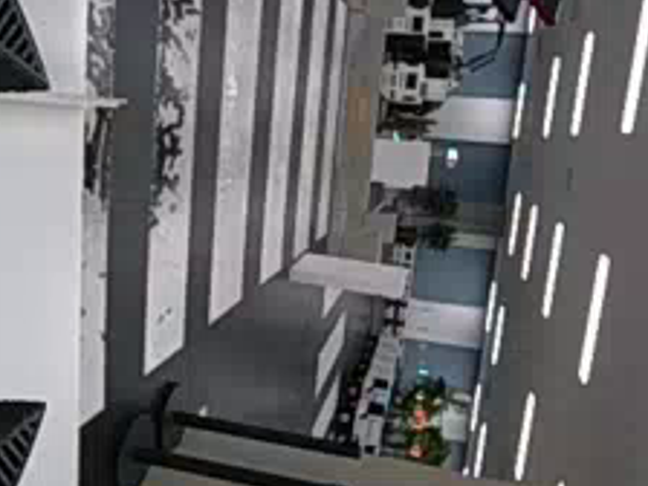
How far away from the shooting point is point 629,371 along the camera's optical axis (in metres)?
5.085

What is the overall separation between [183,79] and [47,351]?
85.84 inches

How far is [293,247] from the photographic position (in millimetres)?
5029

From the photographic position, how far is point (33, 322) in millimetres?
531

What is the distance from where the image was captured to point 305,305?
579.5cm

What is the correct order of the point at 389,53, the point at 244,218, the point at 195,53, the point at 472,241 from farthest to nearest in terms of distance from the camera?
1. the point at 472,241
2. the point at 389,53
3. the point at 244,218
4. the point at 195,53

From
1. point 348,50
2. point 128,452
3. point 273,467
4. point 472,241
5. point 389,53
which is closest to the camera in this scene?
point 128,452

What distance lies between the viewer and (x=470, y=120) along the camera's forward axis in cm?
1338.0

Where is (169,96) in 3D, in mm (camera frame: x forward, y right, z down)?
(2444, -616, -580)

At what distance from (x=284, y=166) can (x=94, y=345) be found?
2.549m

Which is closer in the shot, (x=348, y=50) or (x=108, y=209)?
(x=108, y=209)

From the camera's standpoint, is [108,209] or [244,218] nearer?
[108,209]

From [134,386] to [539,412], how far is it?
22.067ft

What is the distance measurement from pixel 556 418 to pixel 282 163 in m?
4.694

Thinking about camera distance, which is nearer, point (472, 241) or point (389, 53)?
point (389, 53)

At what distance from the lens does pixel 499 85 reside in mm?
13143

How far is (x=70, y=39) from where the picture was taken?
527mm

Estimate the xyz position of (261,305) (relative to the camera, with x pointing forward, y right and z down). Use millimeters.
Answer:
(4236, -429, 422)

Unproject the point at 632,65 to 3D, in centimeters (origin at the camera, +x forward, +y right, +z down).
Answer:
(603.0, 281.5, -164.0)

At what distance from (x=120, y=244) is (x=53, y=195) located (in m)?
1.728

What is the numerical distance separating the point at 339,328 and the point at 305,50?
464.3 centimetres

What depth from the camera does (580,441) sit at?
6.102 metres

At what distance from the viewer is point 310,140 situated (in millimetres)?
5198
